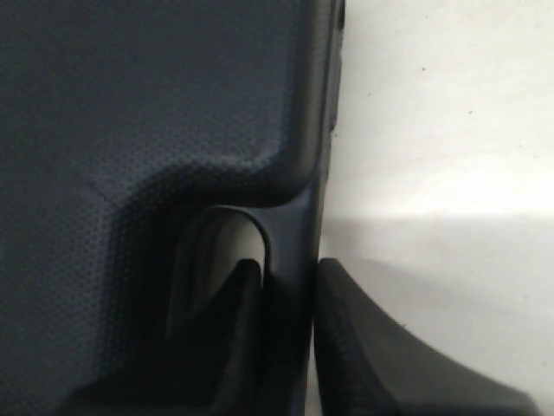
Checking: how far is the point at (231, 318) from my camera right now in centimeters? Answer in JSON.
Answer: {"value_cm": 8.3}
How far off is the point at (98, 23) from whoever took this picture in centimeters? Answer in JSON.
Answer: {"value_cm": 11.7}
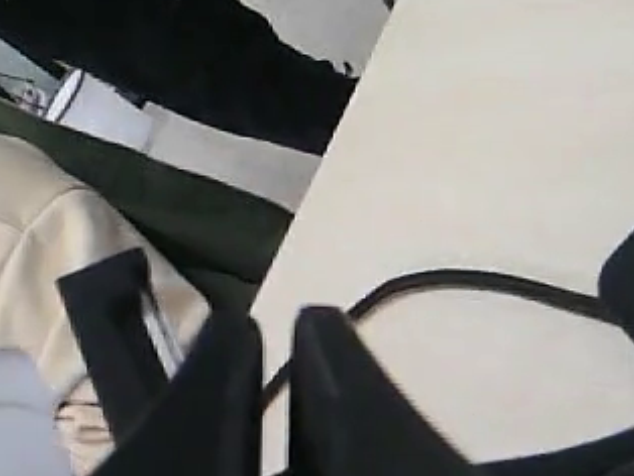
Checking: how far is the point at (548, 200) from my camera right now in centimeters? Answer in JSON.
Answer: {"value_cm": 42.9}
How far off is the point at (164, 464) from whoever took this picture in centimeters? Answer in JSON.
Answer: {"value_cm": 8.1}
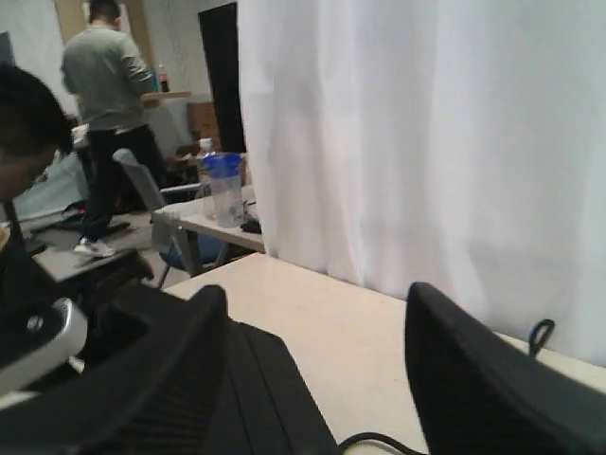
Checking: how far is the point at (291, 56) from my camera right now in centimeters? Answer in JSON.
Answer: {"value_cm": 75.0}
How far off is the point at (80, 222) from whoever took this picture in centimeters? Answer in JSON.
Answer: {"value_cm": 354.4}
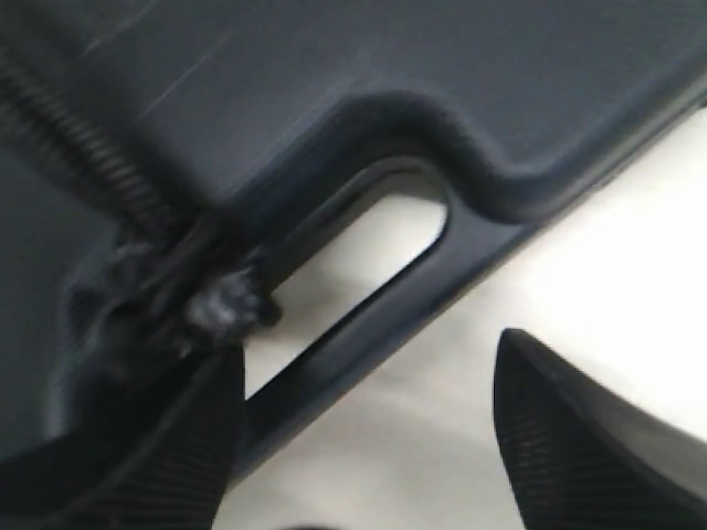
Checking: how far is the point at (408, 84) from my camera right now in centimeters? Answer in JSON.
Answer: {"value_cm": 11.9}
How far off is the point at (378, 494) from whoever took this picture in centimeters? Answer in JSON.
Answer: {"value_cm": 16.7}
